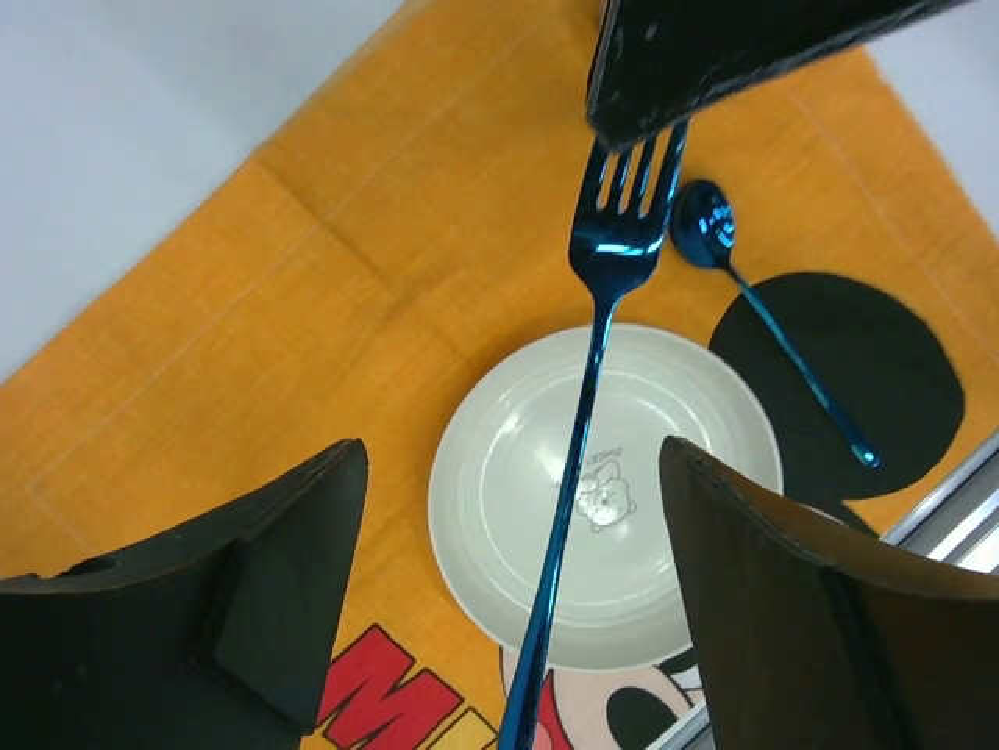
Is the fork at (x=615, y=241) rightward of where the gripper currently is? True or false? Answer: true
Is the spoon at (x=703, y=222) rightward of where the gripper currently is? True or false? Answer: true
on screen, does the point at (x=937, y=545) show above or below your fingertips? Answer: below
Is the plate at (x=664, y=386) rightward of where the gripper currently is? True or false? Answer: true
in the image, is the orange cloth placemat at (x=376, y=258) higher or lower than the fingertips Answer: higher
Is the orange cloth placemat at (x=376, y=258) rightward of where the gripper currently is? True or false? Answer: false
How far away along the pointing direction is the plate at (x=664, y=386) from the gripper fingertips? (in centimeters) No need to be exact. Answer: 14 centimetres
